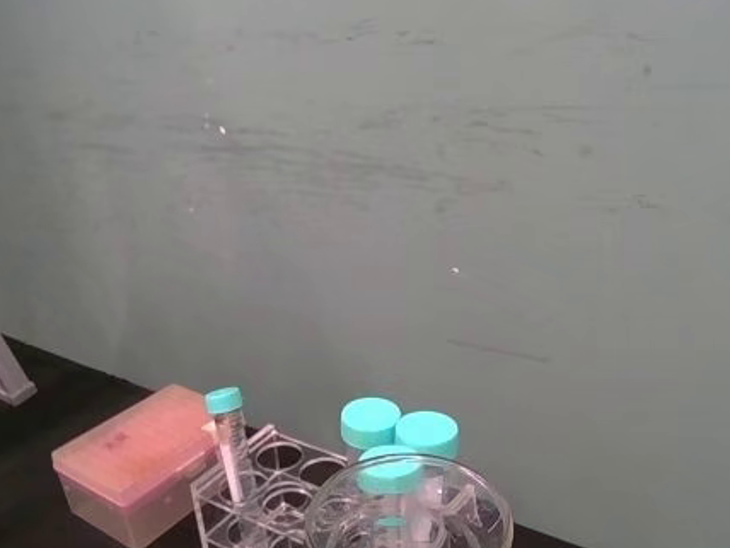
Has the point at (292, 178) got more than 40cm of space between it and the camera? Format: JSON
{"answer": true}

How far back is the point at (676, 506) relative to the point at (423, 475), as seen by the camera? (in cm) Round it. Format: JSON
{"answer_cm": 54}

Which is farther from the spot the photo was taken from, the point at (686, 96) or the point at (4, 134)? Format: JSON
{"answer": "point at (4, 134)"}

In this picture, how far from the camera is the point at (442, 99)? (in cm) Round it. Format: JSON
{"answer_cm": 68}

